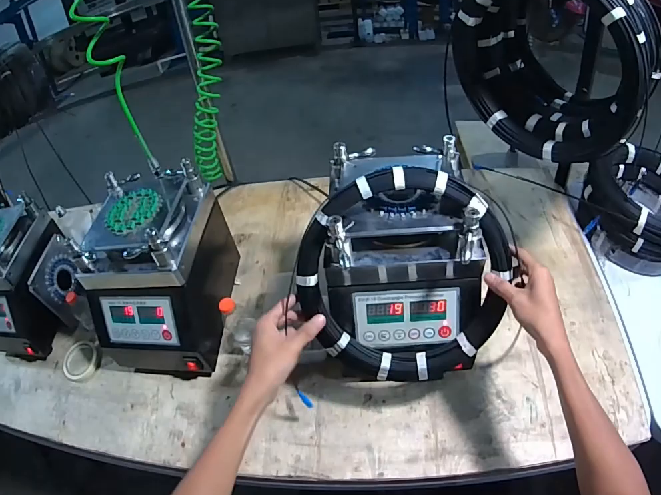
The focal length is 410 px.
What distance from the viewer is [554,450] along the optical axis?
52.1 centimetres

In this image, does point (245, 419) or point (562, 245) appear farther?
point (562, 245)

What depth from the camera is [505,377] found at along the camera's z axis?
24.79 inches

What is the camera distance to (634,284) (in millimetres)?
739

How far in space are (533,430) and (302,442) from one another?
378 millimetres

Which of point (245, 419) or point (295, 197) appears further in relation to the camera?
point (295, 197)

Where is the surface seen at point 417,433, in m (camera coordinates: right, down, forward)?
(0.136, 0.295, 0.593)

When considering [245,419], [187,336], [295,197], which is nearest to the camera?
[245,419]

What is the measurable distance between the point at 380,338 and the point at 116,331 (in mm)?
463

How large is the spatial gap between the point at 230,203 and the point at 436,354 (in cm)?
70.1

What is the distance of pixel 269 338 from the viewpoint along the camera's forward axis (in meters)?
0.514

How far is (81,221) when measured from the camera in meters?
0.944

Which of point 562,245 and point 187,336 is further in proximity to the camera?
point 562,245

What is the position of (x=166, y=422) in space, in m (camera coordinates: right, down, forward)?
(-0.309, 0.319, 0.665)

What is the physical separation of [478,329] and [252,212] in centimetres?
65.2

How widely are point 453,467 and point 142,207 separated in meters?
0.653

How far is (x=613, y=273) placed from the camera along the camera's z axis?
2.520 ft

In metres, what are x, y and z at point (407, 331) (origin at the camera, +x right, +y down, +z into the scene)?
(0.111, 0.122, 0.581)

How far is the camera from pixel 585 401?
371 millimetres

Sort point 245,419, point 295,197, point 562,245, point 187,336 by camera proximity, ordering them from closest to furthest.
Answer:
1. point 245,419
2. point 187,336
3. point 562,245
4. point 295,197

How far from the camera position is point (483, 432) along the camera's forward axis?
57.4cm

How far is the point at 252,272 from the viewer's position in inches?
34.80

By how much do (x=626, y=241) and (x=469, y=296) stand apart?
0.485 m
